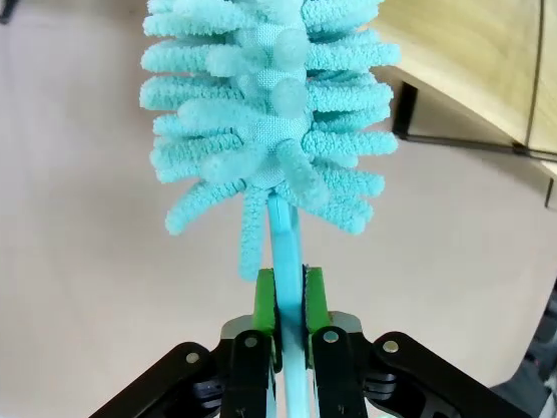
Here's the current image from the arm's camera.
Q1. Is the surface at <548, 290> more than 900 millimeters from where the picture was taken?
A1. no

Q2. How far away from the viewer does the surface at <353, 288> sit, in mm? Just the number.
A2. 401

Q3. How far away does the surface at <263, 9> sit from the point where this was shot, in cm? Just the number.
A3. 8.5

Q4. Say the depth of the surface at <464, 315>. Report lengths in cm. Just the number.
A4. 50.8

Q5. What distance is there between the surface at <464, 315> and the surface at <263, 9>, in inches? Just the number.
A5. 22.1

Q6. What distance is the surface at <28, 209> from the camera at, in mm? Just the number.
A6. 255

